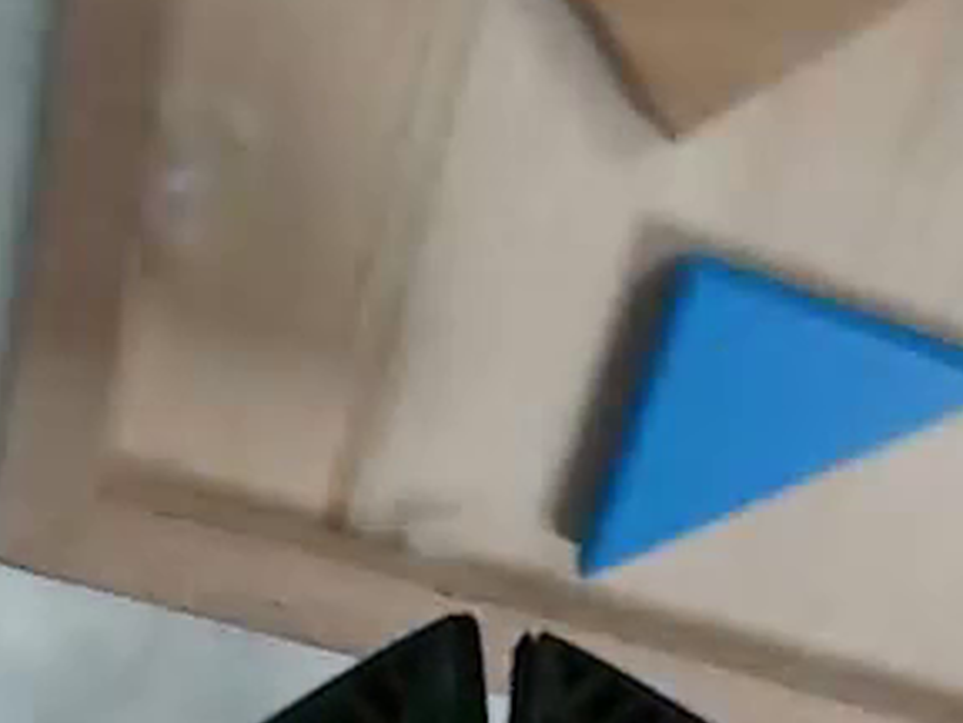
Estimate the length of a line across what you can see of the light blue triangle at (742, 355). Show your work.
Actual size ~ 2.9 cm
Opposite edges: (695, 249), (800, 484)
Apparent size = sqrt((800 - 695)**2 + (484 - 249)**2) = 257 px
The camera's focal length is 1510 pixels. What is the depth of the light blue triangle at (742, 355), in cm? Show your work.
Distance = focal length * actual size / apparent size = 1510 * 2.9 / 257 = 17.0 cm
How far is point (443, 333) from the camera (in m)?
0.166
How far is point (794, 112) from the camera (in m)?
0.158
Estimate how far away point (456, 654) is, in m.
0.125
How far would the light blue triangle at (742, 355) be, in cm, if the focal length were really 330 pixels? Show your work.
Distance = focal length * actual size / apparent size = 330 * 2.9 / 257 = 3.7 cm
